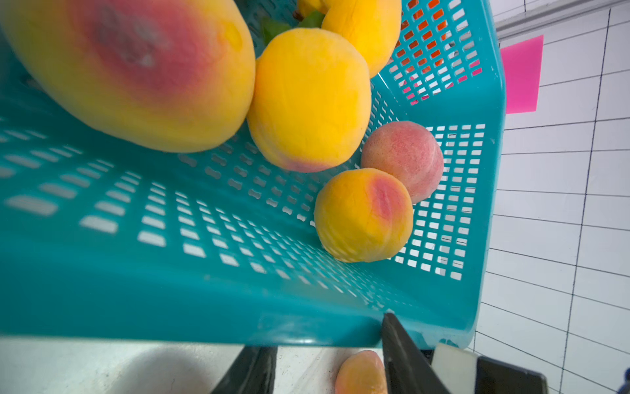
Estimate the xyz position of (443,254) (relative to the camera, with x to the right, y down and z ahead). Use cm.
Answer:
(11.0, 4.9, 20.2)

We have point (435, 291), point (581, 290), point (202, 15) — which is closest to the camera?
point (202, 15)

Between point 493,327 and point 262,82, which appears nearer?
point 262,82

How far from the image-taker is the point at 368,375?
25.2 cm

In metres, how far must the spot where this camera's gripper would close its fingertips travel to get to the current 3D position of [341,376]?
0.224

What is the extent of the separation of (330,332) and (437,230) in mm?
176

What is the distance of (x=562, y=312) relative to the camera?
483 millimetres

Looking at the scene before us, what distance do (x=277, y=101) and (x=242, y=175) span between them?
0.056 metres

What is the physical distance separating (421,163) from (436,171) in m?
0.018

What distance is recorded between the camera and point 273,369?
0.089 metres

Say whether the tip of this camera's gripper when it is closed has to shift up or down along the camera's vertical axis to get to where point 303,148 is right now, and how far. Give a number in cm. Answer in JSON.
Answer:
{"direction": "up", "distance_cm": 7.1}

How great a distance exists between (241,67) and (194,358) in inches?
7.02

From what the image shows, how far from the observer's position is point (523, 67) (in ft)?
0.912

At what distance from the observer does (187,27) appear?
0.067 metres

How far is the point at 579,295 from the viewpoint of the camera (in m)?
0.462

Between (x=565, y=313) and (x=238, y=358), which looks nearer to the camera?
(x=238, y=358)

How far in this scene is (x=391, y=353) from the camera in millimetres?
74

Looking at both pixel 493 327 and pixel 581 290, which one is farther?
pixel 493 327

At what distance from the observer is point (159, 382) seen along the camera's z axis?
0.140 meters

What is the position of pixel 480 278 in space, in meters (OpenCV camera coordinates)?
(0.131, 0.063, 0.183)

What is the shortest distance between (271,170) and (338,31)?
8.7 centimetres

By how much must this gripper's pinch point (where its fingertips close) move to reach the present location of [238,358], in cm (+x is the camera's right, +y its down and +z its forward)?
(-2.7, -0.2, -2.5)

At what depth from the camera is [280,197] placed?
5.94 inches

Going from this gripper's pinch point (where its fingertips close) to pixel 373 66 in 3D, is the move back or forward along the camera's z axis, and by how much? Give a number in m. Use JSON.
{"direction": "forward", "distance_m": 0.046}

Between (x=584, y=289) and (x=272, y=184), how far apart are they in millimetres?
681

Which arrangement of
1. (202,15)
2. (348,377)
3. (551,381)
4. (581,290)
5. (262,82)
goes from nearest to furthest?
(202,15), (262,82), (348,377), (581,290), (551,381)

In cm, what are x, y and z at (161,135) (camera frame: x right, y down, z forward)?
(-5.6, -2.0, 7.6)
